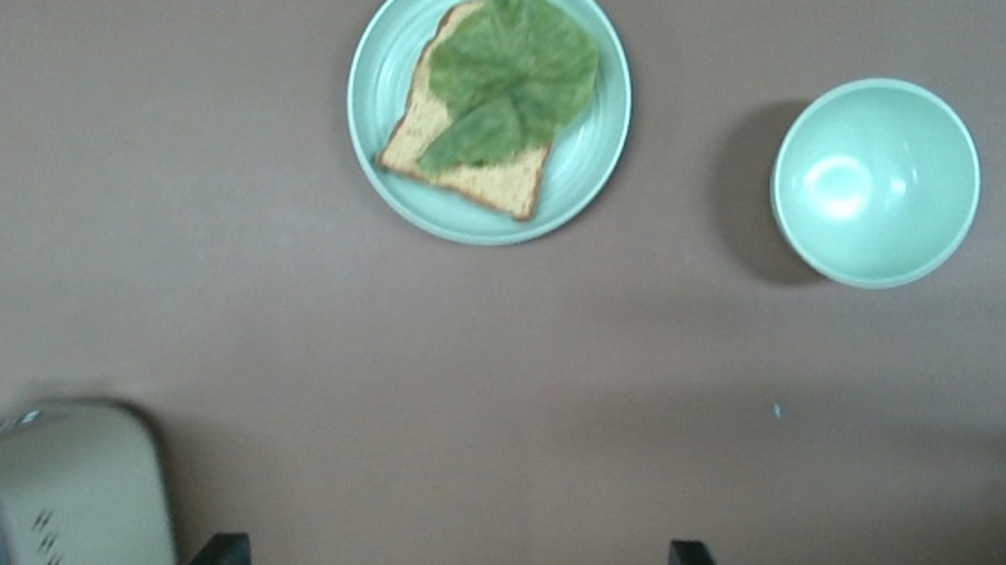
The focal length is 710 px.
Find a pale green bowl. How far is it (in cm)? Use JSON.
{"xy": [875, 181], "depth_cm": 50.4}
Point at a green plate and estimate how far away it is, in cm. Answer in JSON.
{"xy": [394, 39], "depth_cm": 50.6}
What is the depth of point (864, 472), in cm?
53.3
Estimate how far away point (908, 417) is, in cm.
52.9
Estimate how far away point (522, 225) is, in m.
0.515
